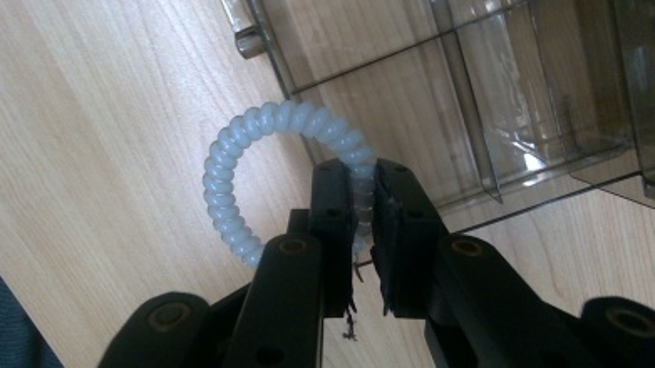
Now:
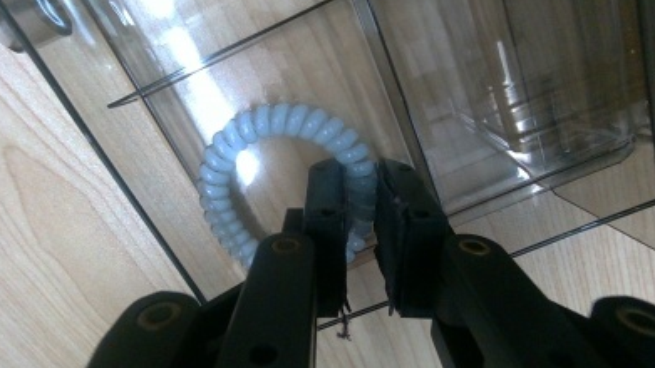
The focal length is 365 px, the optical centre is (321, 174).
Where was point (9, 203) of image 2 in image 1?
[196, 159]
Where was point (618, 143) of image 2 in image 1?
[617, 142]
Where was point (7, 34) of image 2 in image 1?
[244, 48]
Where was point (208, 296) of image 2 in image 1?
hidden
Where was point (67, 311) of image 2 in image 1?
[215, 243]
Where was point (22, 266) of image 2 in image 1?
[193, 205]
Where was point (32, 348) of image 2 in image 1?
[185, 269]
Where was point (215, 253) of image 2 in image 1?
hidden
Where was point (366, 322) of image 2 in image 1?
hidden
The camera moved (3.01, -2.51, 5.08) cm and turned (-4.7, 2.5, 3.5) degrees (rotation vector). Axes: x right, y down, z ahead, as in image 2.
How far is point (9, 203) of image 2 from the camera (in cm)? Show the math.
Match in image 1: (196, 159)
Lens distortion: small
With the camera's turn undone = (196, 159) rotated by (4.7, -2.5, -3.5) degrees = (175, 137)
Parallax in x = 175 - 9 = 166 px
Pixels from centre = 175 - 321 = -146 px
Depth = (focal length * move right - pixels from centre * move ahead) / parallax = (365 * 3.01 - (-146) * 5.08) / 166 = (1098.65 - (-741.68)) / 166 = 1840.33 / 166 = 11.1 cm
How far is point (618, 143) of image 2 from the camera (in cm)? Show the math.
Match in image 1: (617, 142)
Lens distortion: small
With the camera's turn undone = (617, 142) rotated by (4.7, -2.5, -3.5) degrees = (592, 96)
Parallax in y = 96 - 143 = -47 px
Pixels from centre = 96 - 174 = -78 px
Depth = (focal length * move down - pixels from centre * move ahead) / parallax = (365 * (-2.51) - (-78) * 5.08) / (-47) = (-916.15 - (-396.24)) / (-47) = -519.91 / (-47) = 11.1 cm
